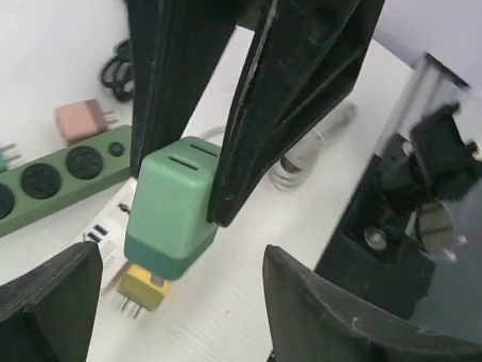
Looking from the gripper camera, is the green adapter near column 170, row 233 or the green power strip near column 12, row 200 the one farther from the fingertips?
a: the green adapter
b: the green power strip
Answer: b
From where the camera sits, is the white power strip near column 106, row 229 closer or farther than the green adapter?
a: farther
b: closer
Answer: a
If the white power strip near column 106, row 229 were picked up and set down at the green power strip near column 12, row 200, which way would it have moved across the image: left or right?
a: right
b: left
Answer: b
